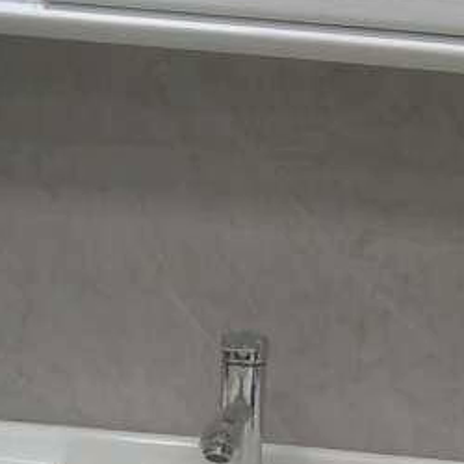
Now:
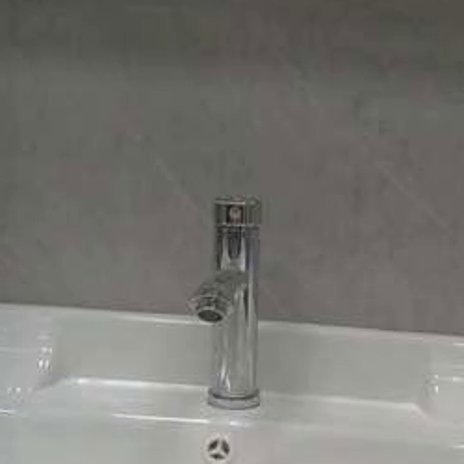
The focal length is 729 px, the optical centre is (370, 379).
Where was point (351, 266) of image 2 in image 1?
[353, 392]
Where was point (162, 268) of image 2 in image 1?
[170, 391]
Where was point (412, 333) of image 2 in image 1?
[412, 457]
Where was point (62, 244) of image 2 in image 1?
[74, 366]
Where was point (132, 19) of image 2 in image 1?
[150, 160]
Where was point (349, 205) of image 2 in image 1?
[353, 334]
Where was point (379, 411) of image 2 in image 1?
out of view
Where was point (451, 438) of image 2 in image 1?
out of view
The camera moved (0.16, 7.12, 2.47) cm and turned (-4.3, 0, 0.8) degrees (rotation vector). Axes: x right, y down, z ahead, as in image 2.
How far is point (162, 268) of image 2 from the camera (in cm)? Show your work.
In image 1: (170, 391)
Lens distortion: small
Corrected for the turn = (170, 391) rotated by (4.3, 0, -0.8) degrees = (170, 339)
Shift in y = 339 − 268 = 71 px
Pixels from centre = 339 − 379 = -40 px
Depth = (focal length × move down − pixels from centre × move ahead) ÷ shift = (729 × 7.12 − (-40) × 2.47) ÷ 71 = (5190.48 − (-98.8)) ÷ 71 = 5289.28 ÷ 71 = 74.5 cm
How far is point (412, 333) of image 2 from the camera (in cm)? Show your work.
In image 1: (412, 457)
Lens distortion: small
Corrected for the turn = (412, 457) rotated by (4.3, 0, -0.8) degrees = (412, 401)
Shift in y = 401 − 333 = 68 px
Pixels from centre = 401 − 379 = 22 px
Depth = (focal length × move down − pixels from centre × move ahead) ÷ shift = (729 × 7.12 − 22 × 2.47) ÷ 68 = (5190.48 − 54.34) ÷ 68 = 5136.14 ÷ 68 = 75.5 cm
